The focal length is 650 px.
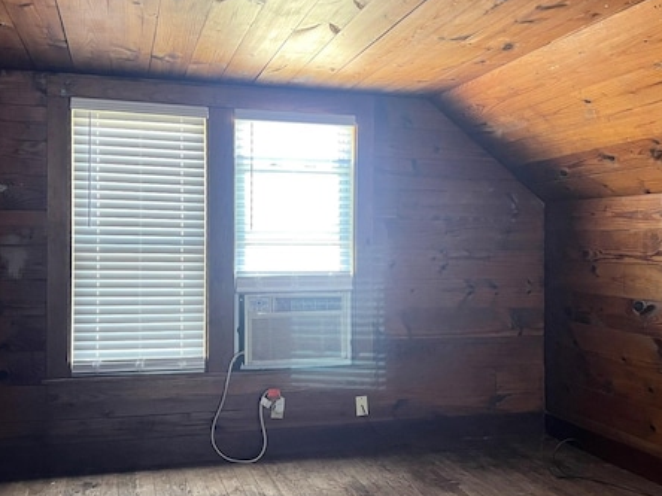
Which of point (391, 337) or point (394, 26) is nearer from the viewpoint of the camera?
point (394, 26)

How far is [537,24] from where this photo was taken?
2.54 meters

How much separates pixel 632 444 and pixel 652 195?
51.6 inches

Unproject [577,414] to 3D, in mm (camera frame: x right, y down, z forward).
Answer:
(1461, 990, 3873)

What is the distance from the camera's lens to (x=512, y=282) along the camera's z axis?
4.08 m

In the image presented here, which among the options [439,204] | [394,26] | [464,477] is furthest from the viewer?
[439,204]

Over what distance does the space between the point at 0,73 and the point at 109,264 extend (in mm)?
1105

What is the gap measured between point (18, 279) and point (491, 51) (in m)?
2.55

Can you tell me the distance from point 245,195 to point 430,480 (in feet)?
5.90

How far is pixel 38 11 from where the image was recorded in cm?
247

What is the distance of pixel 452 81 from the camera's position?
3461mm

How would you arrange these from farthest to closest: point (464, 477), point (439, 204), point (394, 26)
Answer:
point (439, 204)
point (464, 477)
point (394, 26)

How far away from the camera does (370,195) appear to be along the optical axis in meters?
3.81

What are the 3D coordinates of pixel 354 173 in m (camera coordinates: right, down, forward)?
(0.13, -0.44, 3.81)

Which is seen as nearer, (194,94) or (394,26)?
(394,26)

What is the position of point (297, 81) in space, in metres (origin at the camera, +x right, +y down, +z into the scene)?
(-0.18, -0.90, 3.51)

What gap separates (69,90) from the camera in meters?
3.34

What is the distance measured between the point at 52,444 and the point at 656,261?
324 cm

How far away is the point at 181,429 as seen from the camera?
11.4 feet

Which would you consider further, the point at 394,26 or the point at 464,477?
the point at 464,477

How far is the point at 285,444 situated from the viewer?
142 inches

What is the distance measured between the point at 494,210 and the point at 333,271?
1101 millimetres

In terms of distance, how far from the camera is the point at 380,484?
321 centimetres
